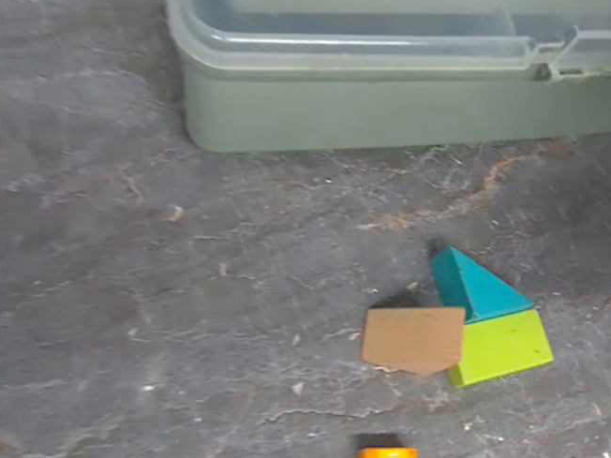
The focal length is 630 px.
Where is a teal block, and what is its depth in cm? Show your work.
Location: (473, 290)
Endpoints: (432, 262), (505, 316)
Span in pixels = √((505 − 432)² + (316 − 262)²) = 91 px
True span ≈ 4.9 cm
Depth = focal length × true span ÷ span in pixels = 630 × 4.9 ÷ 91 = 33.9 cm
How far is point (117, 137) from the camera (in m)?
0.359
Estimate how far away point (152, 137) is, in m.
0.364
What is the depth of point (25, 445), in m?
0.294
